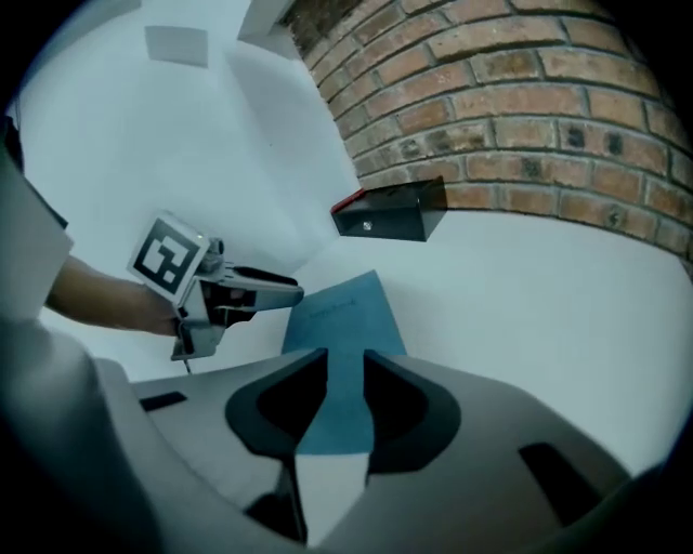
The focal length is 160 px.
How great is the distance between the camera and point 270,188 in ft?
1.136

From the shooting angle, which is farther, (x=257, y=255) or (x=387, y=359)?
(x=257, y=255)

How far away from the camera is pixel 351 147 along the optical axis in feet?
1.291

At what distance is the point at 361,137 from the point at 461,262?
0.389 metres

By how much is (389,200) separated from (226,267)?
1.002 ft

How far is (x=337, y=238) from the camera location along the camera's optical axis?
0.447 meters

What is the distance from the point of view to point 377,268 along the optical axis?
0.886 feet

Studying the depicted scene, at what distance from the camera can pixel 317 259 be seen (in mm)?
394

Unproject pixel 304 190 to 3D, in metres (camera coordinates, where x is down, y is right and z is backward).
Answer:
(-0.210, -0.105, -0.389)

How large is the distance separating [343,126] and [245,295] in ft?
1.572

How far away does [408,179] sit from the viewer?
35.2cm

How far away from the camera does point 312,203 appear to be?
16.17 inches

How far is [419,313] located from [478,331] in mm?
65

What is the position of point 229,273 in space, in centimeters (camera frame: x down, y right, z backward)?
(0.1, -13.5, -16.7)

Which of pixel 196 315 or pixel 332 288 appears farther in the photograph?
pixel 332 288

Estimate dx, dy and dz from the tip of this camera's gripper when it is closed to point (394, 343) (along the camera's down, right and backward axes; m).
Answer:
(0.017, 0.055, -0.044)

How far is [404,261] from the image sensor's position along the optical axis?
0.256 metres

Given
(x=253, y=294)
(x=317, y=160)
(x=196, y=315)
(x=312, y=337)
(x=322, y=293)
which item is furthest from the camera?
(x=317, y=160)

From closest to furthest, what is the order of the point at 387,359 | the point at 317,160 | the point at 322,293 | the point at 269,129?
the point at 387,359, the point at 322,293, the point at 269,129, the point at 317,160

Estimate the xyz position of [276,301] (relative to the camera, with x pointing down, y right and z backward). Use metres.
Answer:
(0.035, -0.083, -0.187)

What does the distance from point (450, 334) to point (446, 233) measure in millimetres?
203

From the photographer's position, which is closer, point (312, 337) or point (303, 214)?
point (312, 337)

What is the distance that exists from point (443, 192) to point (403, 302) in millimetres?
271

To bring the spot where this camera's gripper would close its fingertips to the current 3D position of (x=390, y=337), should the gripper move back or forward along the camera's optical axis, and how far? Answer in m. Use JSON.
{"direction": "forward", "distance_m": 0.052}

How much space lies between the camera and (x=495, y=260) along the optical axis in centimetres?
17.8

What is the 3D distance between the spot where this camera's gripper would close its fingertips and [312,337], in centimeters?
9.7

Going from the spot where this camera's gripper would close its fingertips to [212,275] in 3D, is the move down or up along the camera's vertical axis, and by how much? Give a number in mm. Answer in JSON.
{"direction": "up", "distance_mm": 50}
